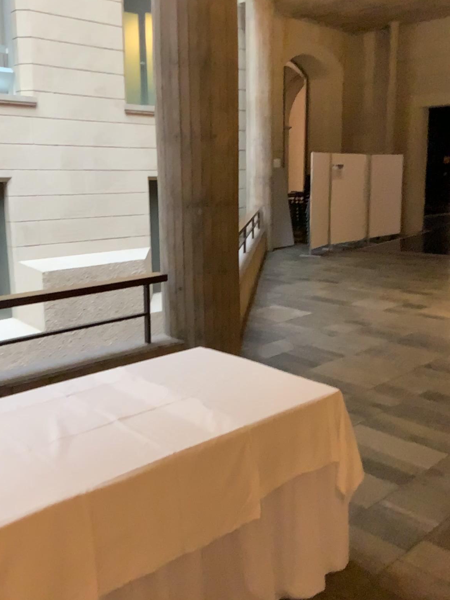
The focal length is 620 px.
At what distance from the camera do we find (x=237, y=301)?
4.38 metres

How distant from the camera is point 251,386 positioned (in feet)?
8.21

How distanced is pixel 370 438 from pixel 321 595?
1.46m

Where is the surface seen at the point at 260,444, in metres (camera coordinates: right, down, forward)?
(0.12, 0.49, 2.13)

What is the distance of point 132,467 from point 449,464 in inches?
87.0

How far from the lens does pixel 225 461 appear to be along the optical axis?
2020 mm

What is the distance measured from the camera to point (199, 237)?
3893mm

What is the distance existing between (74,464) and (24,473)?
0.14 meters

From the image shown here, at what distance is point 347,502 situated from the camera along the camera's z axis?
2.88m

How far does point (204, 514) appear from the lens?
77.6 inches

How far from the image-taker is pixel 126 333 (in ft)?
12.8

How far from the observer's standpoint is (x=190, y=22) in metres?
3.65

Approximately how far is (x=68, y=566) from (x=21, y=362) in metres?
1.95

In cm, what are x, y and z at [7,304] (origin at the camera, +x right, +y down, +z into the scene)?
(-114, 2, 325)

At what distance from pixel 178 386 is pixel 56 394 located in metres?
0.48

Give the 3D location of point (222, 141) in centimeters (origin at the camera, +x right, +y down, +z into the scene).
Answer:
(-2, -98, 377)

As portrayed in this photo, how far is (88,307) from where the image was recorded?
3.68 metres

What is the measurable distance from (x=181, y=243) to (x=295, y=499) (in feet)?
6.73
